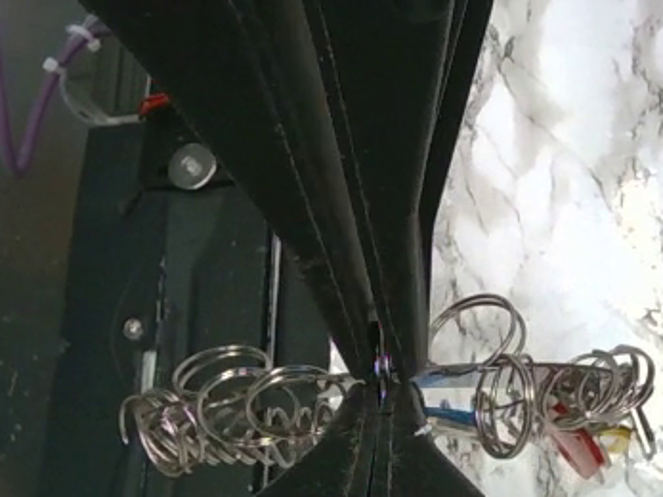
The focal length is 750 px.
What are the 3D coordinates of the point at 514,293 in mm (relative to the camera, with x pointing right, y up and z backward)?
(94, -23, -379)

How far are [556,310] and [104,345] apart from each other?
25.2 cm

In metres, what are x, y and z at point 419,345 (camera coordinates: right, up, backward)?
(0.016, -0.018, -0.136)

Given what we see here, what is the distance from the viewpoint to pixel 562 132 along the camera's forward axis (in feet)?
1.325

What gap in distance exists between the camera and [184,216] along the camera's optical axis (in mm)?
453

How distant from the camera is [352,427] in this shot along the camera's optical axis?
11.6cm

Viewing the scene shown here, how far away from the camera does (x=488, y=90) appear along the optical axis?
1.398ft

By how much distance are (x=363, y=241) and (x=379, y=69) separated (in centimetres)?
3.3

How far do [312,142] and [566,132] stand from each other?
32.7 centimetres

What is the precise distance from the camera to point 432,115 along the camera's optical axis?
104 millimetres

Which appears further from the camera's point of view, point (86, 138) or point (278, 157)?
point (86, 138)

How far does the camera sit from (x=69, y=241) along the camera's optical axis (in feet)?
1.546

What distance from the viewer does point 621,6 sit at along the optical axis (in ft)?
1.383

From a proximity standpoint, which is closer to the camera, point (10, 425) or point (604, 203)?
point (604, 203)

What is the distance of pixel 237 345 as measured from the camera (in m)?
0.410

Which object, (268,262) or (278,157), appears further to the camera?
(268,262)

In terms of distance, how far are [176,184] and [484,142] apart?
182 millimetres

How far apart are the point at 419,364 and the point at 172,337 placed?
307mm

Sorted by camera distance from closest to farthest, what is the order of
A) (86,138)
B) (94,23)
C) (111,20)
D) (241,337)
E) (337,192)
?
1. (111,20)
2. (337,192)
3. (241,337)
4. (86,138)
5. (94,23)

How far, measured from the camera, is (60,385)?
1.430 feet

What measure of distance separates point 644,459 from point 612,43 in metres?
0.230

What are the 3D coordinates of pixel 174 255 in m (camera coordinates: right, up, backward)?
(-0.089, -0.005, -0.446)

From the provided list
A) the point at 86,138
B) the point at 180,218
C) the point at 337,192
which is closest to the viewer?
the point at 337,192
